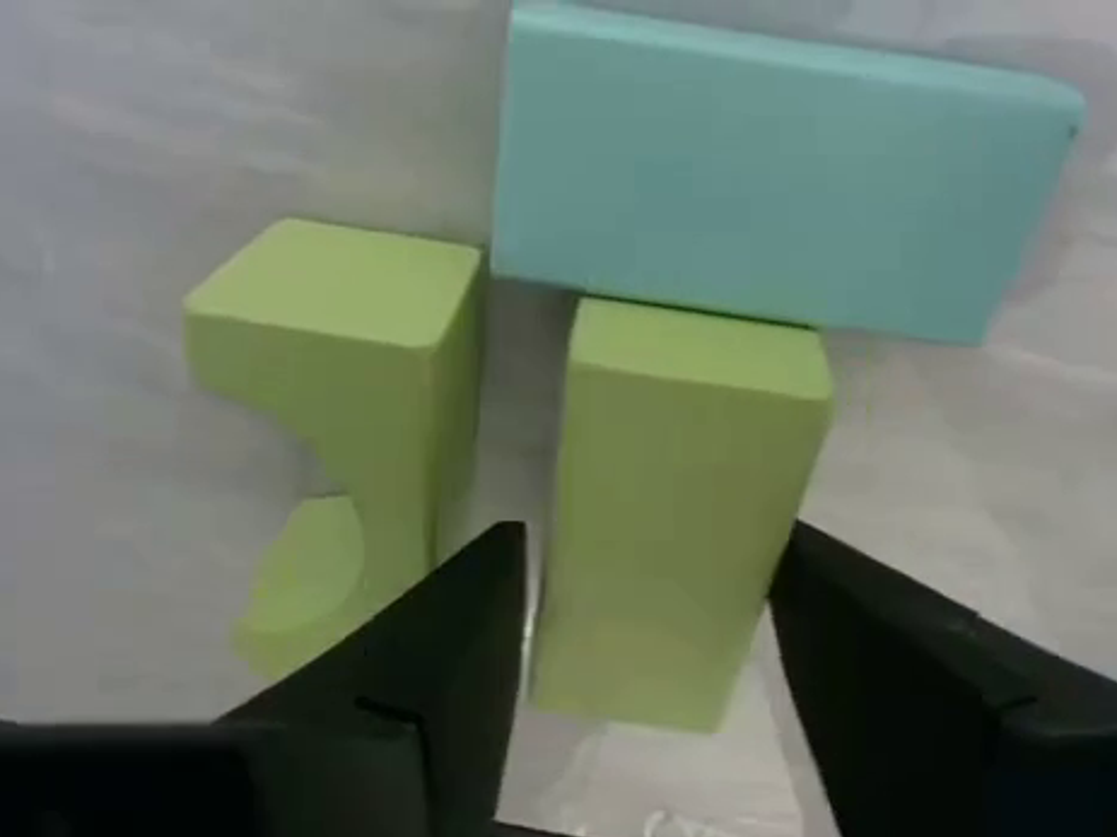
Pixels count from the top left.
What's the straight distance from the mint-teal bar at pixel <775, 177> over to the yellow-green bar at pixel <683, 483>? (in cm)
3.5
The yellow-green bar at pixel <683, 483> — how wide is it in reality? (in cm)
2.8
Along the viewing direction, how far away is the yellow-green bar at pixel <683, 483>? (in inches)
3.6
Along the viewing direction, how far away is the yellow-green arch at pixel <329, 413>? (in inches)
3.5
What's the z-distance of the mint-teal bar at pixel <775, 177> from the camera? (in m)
0.084
